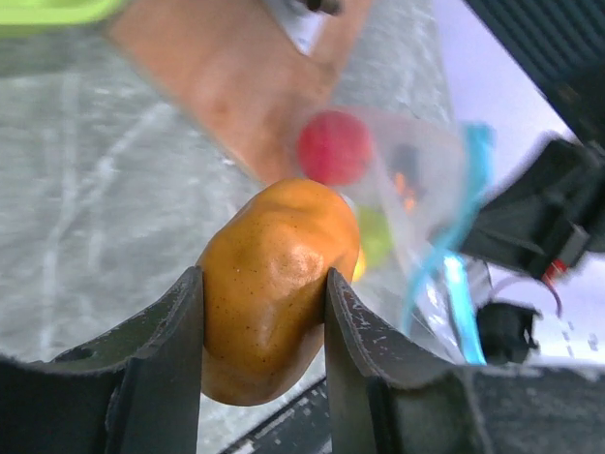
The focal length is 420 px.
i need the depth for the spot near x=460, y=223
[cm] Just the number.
31.9
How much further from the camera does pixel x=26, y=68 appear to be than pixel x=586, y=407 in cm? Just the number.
25.2
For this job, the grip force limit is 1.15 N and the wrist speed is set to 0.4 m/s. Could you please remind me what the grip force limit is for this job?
The grip force limit is 1.15 N.
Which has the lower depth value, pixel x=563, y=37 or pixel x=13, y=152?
pixel x=563, y=37
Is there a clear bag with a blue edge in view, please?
Yes, there is.
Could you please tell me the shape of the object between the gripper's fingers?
Rounded and slightly lumpy
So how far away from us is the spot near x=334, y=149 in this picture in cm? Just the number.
41.6
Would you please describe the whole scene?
A gripper with dark fingers holds a shiny orange, rounded object above a grey surface. Behind it are a clear bag with a blue edge holding colourful items, a brown flat piece, and something bright green in the upper left corner. Black equipment and a pale purple area appear on the right.
